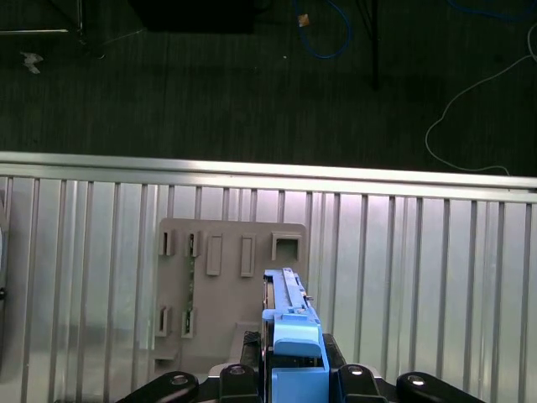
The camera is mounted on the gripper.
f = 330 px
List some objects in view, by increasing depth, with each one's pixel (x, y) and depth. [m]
- gray plastic fixture plate: [210, 287], 0.465 m
- crumpled paper scrap: [30, 60], 1.291 m
- crumpled paper scrap: [303, 20], 1.292 m

